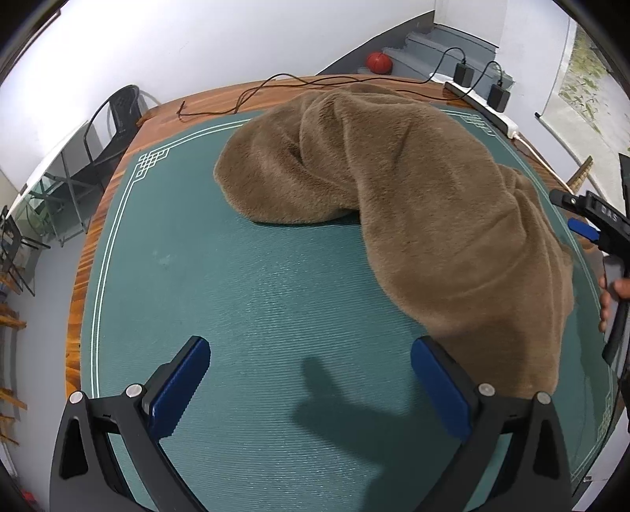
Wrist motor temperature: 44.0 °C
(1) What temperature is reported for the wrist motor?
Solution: The wrist motor temperature is reported as 44.0 °C.
(2) What's the depth to pixel 363,161 (centimetres)? Answer in JSON.
Solution: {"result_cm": 15.7}
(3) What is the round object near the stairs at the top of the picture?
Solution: A red ball
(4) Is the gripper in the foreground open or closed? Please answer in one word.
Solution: Open
(5) Can you tell me which is farther away, the mat at 244,284 or pixel 246,397? Answer in JSON.
Solution: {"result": "mat at 244,284"}
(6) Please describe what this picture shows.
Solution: A gripper with blue-padded jaws is positioned above a table covered with a green mat, on which a crumpled brown cloth lies, with chairs and stairs visible in the background.
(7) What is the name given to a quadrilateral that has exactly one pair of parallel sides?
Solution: A trapezoid (or trapezium)
(8) I want to know how far pixel 435,329 is from the camera. Measure in centimetres. Answer in JSON.
Solution: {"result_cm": 16.4}
